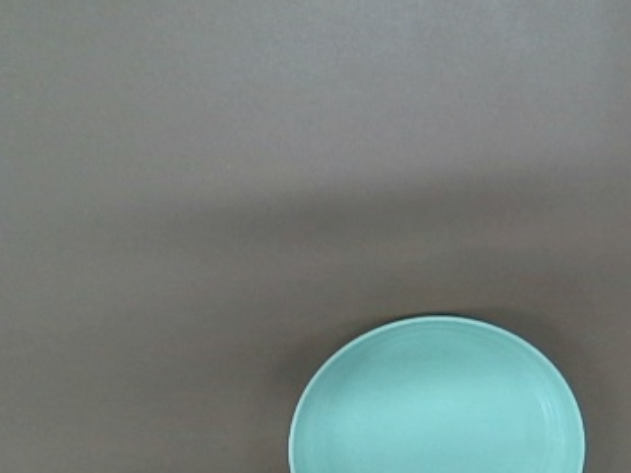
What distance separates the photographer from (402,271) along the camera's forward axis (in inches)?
17.74

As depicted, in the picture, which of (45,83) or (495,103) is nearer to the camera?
(495,103)

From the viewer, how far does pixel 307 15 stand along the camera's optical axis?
0.428 meters

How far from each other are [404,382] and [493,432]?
73 mm

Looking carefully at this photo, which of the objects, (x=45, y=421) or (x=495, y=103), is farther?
(x=45, y=421)

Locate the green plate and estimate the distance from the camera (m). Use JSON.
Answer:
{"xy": [438, 447], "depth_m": 0.466}

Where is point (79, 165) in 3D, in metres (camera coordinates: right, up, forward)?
(-0.145, 0.043, 0.462)

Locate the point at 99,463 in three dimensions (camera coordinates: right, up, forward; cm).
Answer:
(-15.2, -16.2, 50.2)

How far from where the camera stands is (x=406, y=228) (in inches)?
17.53

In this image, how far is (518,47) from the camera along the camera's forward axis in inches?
16.39

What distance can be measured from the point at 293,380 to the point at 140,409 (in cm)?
10.9

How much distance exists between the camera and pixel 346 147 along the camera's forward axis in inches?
17.32

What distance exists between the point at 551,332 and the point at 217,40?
27.9cm

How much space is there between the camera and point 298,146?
0.443 meters

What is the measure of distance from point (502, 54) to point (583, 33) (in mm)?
49

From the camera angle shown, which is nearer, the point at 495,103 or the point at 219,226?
the point at 495,103

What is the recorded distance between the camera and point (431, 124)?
0.431m

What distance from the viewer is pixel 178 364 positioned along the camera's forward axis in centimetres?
48.1
